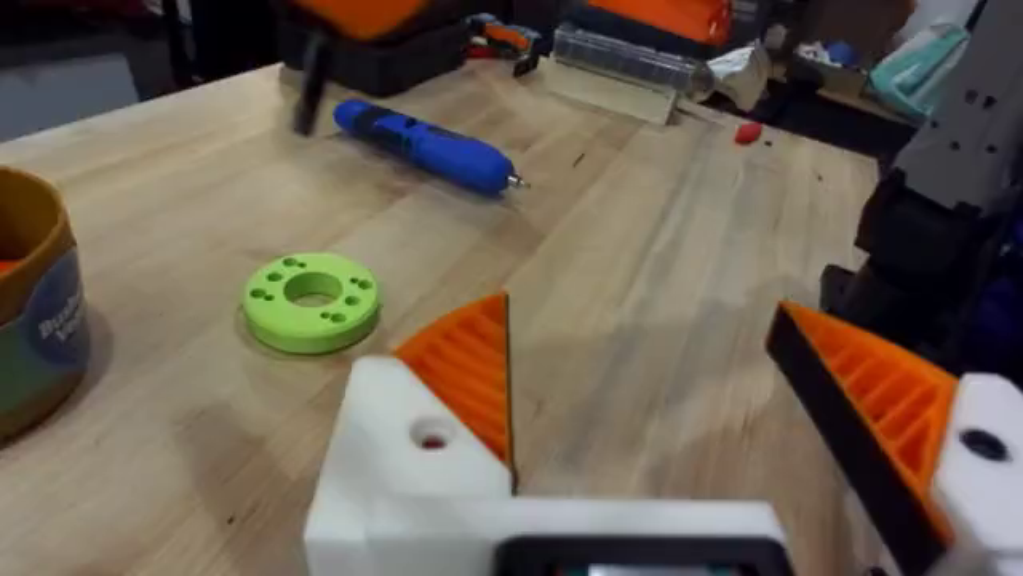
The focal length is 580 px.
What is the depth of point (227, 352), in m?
0.366
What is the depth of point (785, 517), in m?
0.338
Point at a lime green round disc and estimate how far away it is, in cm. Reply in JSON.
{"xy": [310, 303], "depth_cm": 40.9}
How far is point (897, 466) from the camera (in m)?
0.140
